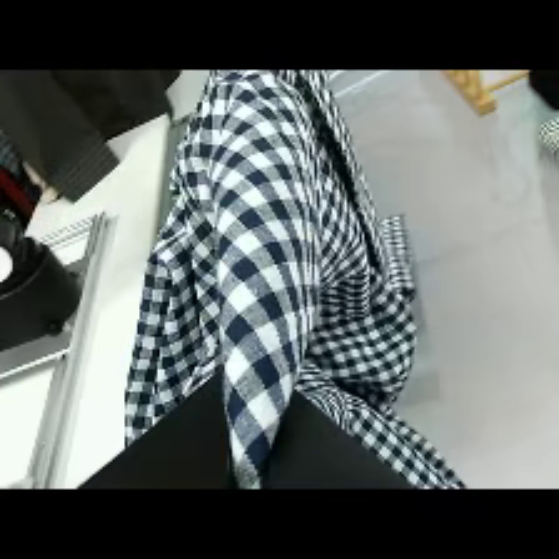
Of the point at (487, 288) and the point at (480, 457), the shallower in depth is the point at (480, 457).
The camera's distance to the point at (517, 228) comes out to 56 centimeters.
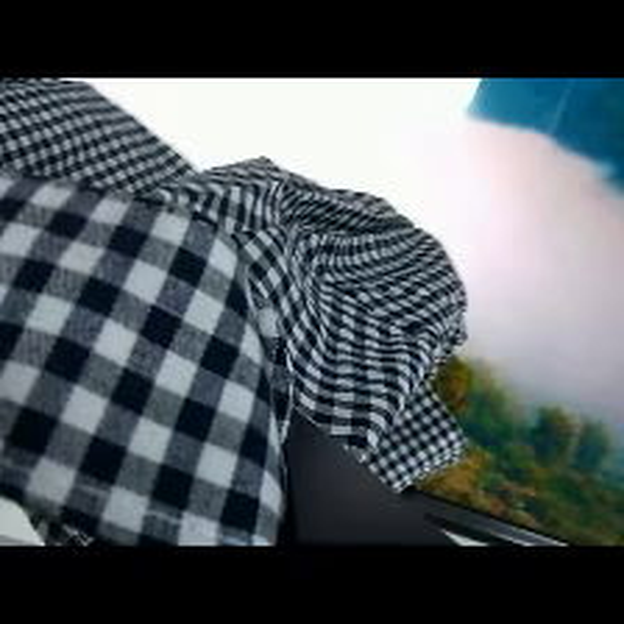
Of the point at (575, 449) and the point at (282, 126), the shallower in depth is the point at (282, 126).
The camera's distance to the point at (522, 452) comes out to 55 centimeters.
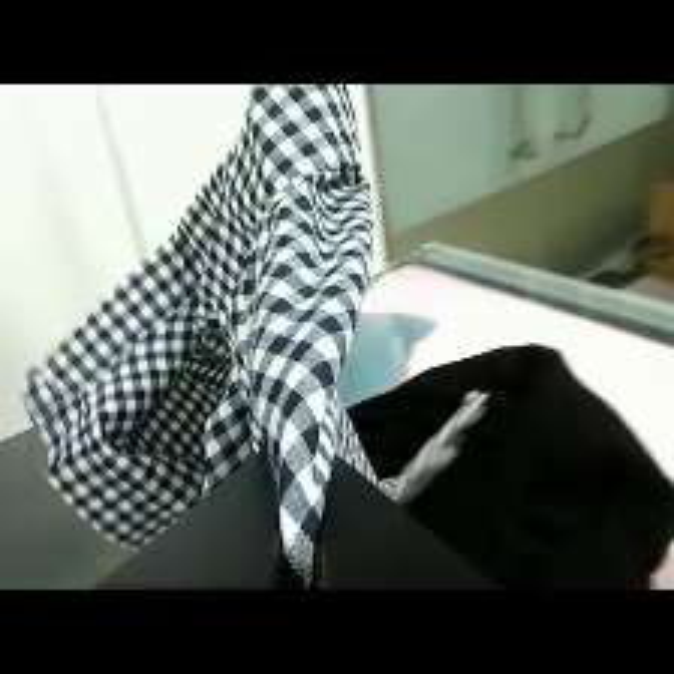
Of the point at (88, 546) and the point at (440, 341), the shallower in depth is the point at (88, 546).
The camera's distance to the point at (618, 380) comes out to 95 centimeters.
